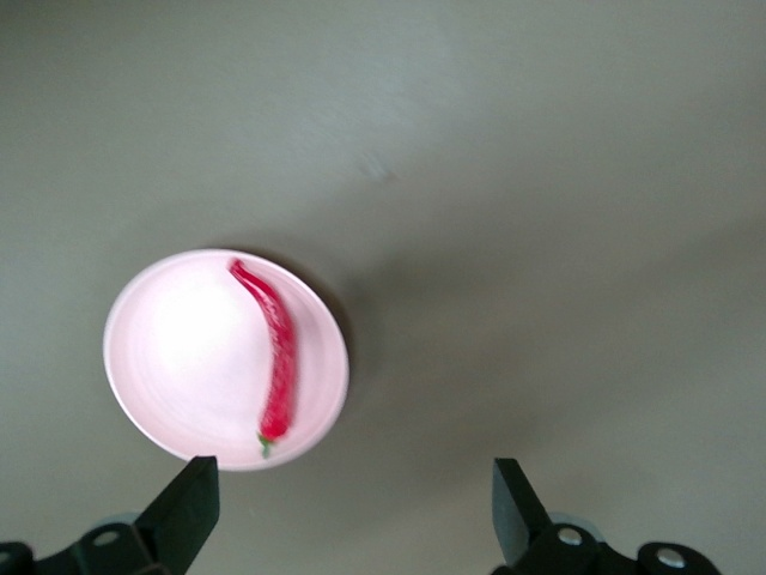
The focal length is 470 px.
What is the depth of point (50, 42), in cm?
32.8
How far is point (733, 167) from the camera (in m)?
0.366
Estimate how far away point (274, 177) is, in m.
0.359
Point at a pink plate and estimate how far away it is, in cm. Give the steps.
Pixel: (187, 344)
Edges: (105, 328), (346, 390)
Span in the image = sqrt((346 - 105)^2 + (390 - 328)^2) = 249 px
Physical span: about 19.9 cm
Distance from the camera = focal length * physical span / span in the image = 470 * 19.9 / 249 = 37.6 cm
